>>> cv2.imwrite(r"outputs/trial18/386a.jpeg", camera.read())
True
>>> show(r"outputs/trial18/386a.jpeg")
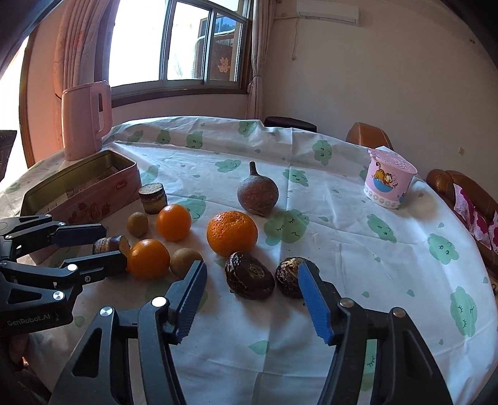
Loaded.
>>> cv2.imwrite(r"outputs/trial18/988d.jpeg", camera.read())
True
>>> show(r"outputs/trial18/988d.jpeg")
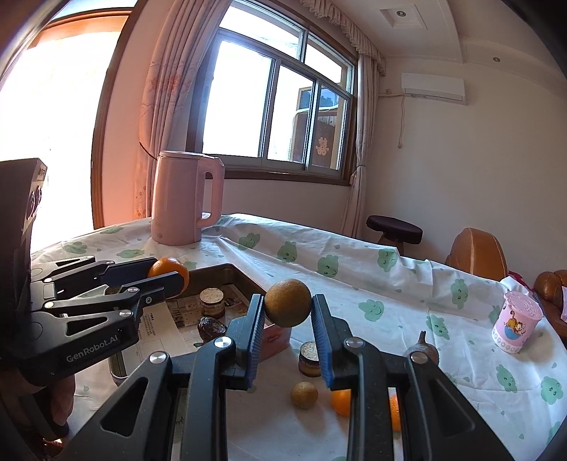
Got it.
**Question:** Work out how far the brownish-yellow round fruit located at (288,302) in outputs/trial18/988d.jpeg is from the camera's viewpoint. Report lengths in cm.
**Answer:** Roughly 10.8 cm from the viewpoint.

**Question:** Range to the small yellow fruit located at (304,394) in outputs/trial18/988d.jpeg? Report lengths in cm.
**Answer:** 15.9 cm, roughly.

